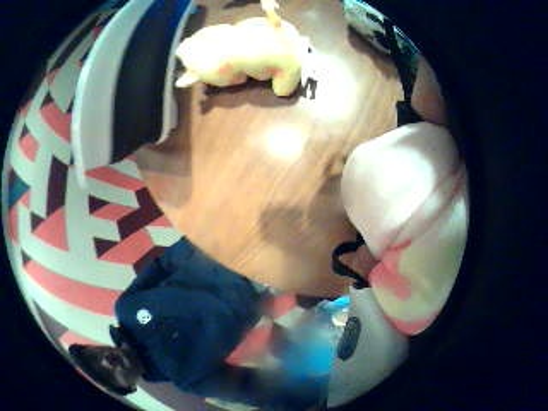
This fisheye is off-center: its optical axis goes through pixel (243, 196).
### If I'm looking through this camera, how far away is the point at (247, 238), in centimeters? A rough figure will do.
15 centimeters

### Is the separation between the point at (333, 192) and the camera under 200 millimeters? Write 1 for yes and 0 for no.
1

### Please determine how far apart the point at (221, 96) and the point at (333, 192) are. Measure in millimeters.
139 millimeters

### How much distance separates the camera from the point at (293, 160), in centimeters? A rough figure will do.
10 centimeters

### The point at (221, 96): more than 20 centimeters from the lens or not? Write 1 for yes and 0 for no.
0

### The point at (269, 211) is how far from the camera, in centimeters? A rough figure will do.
13 centimeters

